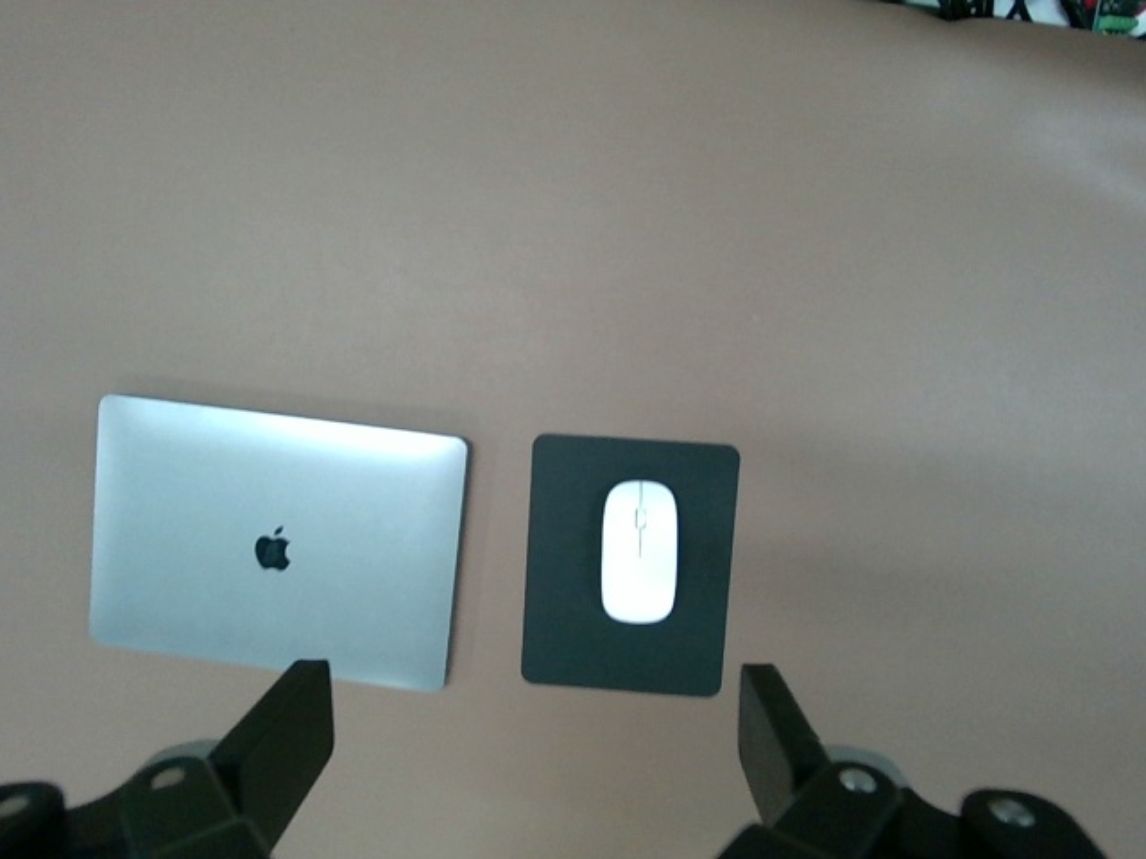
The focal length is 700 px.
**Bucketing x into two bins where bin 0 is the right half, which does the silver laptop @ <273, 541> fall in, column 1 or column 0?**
Column 1

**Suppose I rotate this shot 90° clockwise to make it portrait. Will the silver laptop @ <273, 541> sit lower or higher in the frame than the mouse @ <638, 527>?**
Higher

